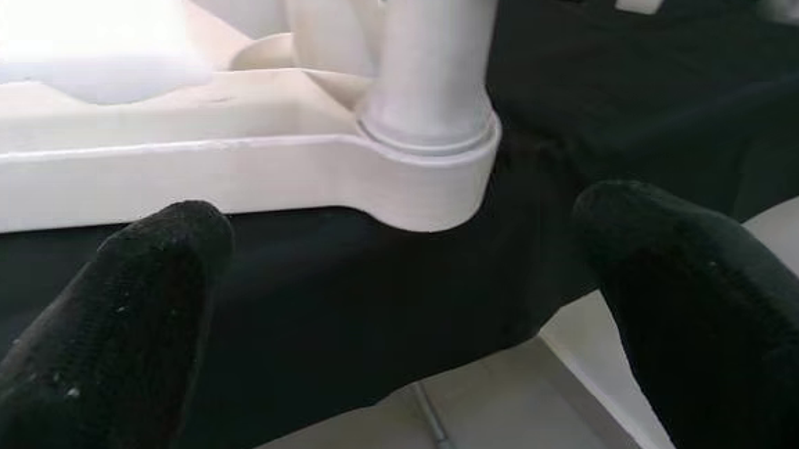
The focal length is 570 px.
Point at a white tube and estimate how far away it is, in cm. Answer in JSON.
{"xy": [425, 106], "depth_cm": 22.4}
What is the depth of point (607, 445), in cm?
82.0
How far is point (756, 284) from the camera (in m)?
0.06
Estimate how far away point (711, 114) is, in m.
0.32
